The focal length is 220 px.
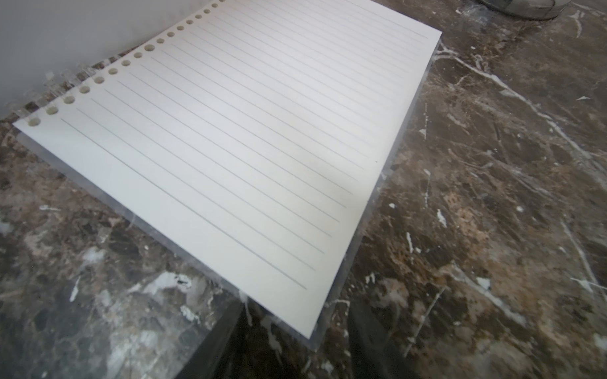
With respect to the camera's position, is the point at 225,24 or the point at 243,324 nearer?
the point at 243,324

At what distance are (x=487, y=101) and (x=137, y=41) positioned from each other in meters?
0.267

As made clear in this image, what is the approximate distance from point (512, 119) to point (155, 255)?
25.9 centimetres

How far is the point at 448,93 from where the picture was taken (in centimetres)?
18.0

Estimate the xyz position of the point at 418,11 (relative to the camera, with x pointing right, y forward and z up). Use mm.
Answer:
(117, 227, 169)

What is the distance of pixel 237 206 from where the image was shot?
0.114 meters

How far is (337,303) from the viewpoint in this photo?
106 mm

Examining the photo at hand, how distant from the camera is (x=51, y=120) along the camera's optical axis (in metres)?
0.119

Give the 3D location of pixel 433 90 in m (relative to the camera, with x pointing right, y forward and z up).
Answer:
(0.103, 0.179, 0.074)

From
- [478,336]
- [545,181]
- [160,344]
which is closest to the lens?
[160,344]

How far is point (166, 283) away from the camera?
0.323 ft

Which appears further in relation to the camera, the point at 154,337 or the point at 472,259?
the point at 472,259

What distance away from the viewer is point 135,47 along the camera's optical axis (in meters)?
0.148

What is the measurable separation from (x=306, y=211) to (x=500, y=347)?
0.110 metres

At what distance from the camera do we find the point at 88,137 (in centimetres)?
11.8

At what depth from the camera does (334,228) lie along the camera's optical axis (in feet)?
0.384

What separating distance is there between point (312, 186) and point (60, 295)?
0.399 ft

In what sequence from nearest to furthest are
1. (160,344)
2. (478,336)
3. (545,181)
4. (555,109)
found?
(160,344), (478,336), (545,181), (555,109)

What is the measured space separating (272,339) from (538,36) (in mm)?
365

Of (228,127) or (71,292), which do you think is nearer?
(71,292)

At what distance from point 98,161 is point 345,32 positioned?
7.83 inches

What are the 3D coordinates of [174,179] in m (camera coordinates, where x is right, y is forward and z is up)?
(-0.068, 0.115, 0.005)

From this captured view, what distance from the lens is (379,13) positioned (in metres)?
0.212
